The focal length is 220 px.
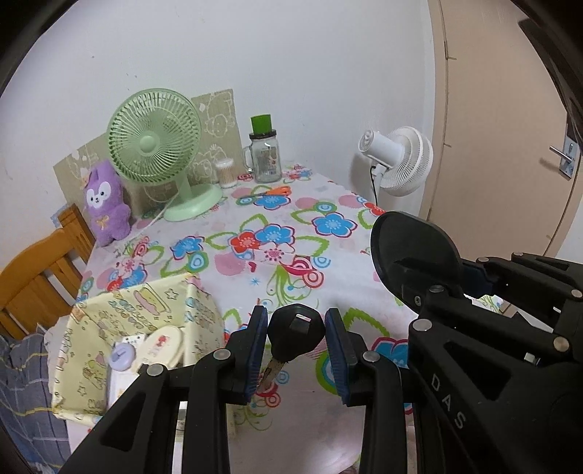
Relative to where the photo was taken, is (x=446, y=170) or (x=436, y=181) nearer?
(x=446, y=170)

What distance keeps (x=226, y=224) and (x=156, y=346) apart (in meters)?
0.299

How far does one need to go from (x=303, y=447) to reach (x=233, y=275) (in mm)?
257

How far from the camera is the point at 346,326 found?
0.256 metres

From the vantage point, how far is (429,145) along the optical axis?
62.4 cm

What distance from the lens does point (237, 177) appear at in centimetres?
64.7

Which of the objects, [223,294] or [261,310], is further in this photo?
[223,294]

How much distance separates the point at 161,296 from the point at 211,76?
59.6 cm

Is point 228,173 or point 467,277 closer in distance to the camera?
point 467,277

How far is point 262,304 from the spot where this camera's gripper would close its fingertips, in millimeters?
172

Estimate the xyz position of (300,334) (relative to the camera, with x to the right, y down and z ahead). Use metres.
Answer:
(0.004, 0.043, 0.115)

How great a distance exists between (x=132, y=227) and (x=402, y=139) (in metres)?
0.952

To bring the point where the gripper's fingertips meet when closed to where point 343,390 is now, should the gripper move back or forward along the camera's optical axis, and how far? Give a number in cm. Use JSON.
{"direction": "back", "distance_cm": 6.1}

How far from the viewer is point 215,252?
383 mm

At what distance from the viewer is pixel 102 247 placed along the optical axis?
1.489 ft

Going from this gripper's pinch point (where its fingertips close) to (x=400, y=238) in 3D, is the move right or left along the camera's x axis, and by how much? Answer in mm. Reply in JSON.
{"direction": "right", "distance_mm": 62}

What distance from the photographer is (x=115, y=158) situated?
326mm

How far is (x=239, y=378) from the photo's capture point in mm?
68

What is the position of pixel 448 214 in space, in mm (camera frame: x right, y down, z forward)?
(919, -235, 1083)

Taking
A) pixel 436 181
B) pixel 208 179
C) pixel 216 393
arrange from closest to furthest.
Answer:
1. pixel 216 393
2. pixel 208 179
3. pixel 436 181

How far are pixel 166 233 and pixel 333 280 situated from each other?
390mm

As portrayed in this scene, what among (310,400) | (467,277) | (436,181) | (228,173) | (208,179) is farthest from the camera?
(436,181)

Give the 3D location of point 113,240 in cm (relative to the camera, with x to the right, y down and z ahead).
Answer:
(-50.1, -4.0, 47.2)

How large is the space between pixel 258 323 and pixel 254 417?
0.160 meters

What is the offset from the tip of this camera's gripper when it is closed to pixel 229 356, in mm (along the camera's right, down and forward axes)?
(-23, 3, -56)

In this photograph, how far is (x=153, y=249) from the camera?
41.2 centimetres

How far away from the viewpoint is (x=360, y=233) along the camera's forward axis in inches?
15.24
